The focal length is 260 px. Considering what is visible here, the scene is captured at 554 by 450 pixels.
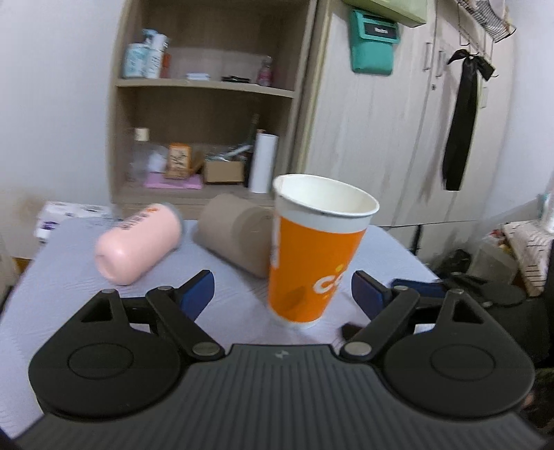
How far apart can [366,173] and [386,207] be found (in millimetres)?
162

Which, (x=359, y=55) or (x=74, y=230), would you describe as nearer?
(x=74, y=230)

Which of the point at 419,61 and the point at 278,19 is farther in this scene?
the point at 278,19

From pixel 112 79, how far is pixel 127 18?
162 mm

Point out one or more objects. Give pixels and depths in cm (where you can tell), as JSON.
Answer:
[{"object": "brown cup", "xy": [235, 239], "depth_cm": 28.3}, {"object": "orange cup", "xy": [311, 263], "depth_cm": 19.6}, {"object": "table", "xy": [62, 294]}, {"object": "pink tumbler", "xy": [138, 247], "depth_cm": 23.8}, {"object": "wardrobe", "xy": [398, 138], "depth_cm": 70.1}]

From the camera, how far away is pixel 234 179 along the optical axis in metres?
0.791

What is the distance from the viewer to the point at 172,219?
28.8 cm

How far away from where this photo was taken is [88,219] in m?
0.333

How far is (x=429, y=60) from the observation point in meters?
0.609

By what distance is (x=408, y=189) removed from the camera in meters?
0.803

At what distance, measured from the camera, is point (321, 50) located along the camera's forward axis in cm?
53.9

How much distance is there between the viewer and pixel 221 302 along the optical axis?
0.253 metres

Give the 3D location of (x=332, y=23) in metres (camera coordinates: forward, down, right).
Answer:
(0.501, -0.470, 0.129)

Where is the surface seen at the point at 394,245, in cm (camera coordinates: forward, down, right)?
(44.0, 5.7, 21.0)

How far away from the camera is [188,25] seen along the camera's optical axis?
66.2cm

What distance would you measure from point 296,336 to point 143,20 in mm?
870

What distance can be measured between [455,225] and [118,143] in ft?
4.551

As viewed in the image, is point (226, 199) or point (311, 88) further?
point (311, 88)
